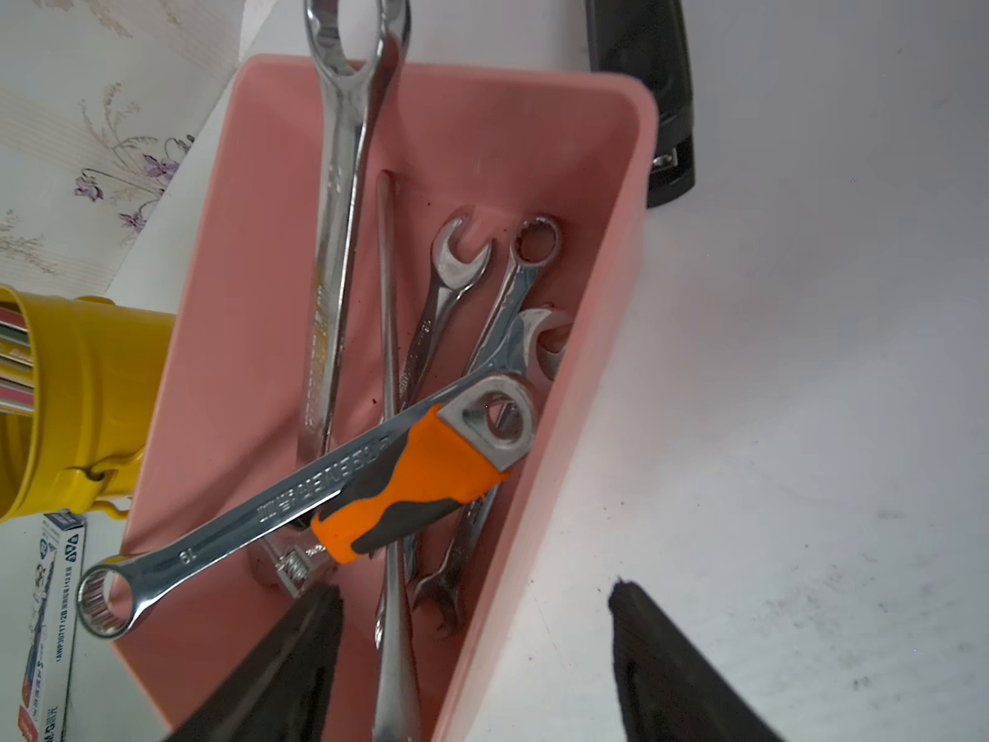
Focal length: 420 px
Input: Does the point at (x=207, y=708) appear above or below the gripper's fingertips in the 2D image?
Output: In the 2D image, the point at (x=207, y=708) is below the gripper's fingertips.
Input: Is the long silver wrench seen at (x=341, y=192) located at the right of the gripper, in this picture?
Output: no
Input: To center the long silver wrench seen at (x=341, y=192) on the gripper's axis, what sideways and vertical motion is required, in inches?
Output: It's 1.7 in left and 2.9 in up.
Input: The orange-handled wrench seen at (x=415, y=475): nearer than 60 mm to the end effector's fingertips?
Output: yes
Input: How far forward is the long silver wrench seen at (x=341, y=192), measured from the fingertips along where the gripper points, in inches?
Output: About 3.6 in along the axis.
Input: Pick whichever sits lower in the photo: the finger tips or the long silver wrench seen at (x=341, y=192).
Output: The finger tips are lower in the photo.
